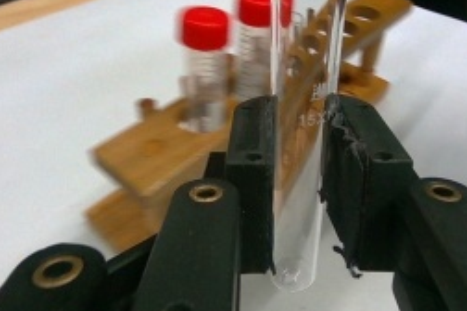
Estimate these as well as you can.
The real width of the cap seen at x=204, y=19 is roughly 18 millimeters.
The estimated depth of the cap seen at x=204, y=19 from the camera is 153 millimeters.
